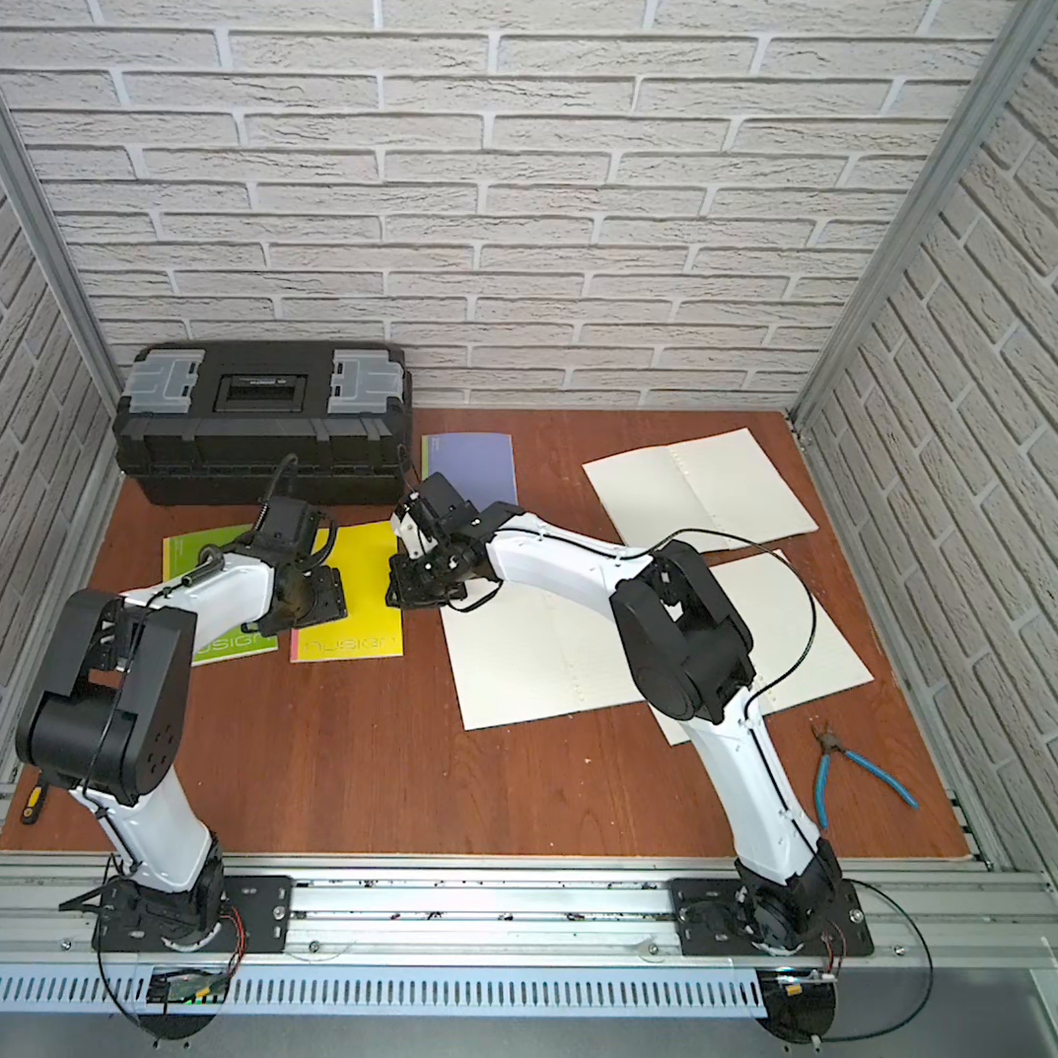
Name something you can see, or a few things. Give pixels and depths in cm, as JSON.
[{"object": "black plastic toolbox", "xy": [208, 422], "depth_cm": 97.1}]
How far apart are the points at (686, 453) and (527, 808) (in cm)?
63.3
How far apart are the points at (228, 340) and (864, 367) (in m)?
1.00
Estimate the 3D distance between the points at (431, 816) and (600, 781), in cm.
20.6
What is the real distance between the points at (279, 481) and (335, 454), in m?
0.19
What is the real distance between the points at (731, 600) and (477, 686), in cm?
39.9
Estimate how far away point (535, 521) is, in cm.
73.8
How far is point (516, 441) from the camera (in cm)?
118.3
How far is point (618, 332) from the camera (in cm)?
115.9
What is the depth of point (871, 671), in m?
0.94
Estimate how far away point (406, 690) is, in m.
0.92
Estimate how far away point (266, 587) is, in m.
0.69
